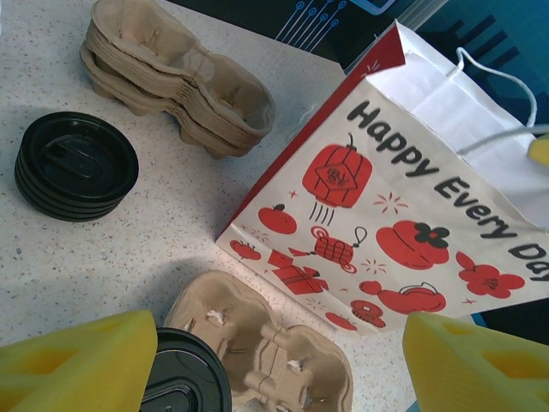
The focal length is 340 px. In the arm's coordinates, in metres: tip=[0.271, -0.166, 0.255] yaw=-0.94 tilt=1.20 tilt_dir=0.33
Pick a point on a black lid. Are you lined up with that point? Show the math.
Black lid: pixel (182, 378)
Going straight down, the gripper lands at: (88, 399)
Offset right in the image ≈ 0.025 m
Offset up in the image ≈ 0.004 m
Image right, in the arm's axes = (cos(yaw), sin(yaw)) = (cos(-0.94), sin(-0.94)) = (0.590, -0.808)
Image up, in the arm's axes = (-sin(yaw), cos(yaw)) = (0.808, 0.590)
Move = offset right · image right + offset up · image up = 0.025 · (0.590, -0.808) + 0.004 · (0.808, 0.590) = (0.018, -0.018) m
New position = tip + move = (0.271, -0.166) + (0.018, -0.018) = (0.289, -0.184) m
Length of the move = √(0.018² + (-0.018)²) = 0.025 m
Lined up (within 0.02 m)? 0.025 ≥ 0.02, so no
